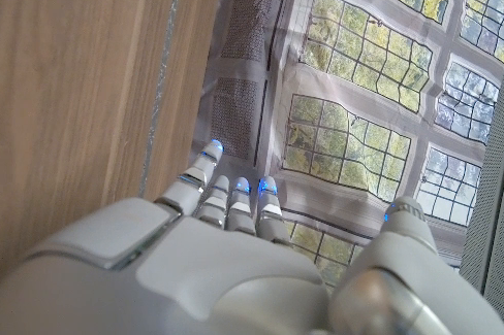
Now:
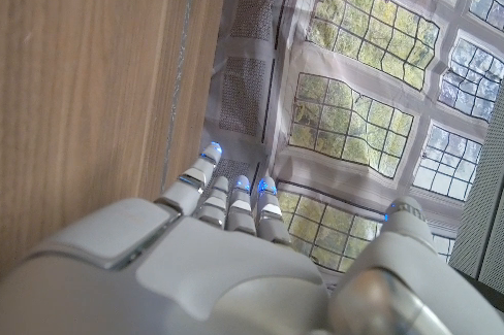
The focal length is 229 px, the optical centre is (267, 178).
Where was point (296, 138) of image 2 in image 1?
[290, 161]
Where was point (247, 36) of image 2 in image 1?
[238, 57]
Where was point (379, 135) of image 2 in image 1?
[377, 158]
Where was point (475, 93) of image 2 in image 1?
[471, 116]
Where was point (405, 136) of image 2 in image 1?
[403, 159]
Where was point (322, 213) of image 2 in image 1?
[319, 242]
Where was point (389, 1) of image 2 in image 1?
[382, 25]
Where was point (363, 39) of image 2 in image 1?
[357, 61]
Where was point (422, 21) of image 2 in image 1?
[415, 44]
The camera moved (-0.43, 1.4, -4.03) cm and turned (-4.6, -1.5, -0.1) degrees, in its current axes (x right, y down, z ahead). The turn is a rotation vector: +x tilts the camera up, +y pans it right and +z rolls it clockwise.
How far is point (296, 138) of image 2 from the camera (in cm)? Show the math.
Same point in image 1: (290, 161)
Lens distortion: small
With the camera's turn undone = (290, 161) rotated by (4.6, 1.5, 0.1) degrees = (296, 142)
Parallax in y = 142 - 138 = 4 px, too small to triangulate
Estimated depth ≈ 60.4 cm
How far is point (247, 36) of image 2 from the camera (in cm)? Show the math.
Same point in image 1: (238, 57)
Lens distortion: small, but non-square pixels can throw off triangulation
Estimated depth ≈ 54.9 cm
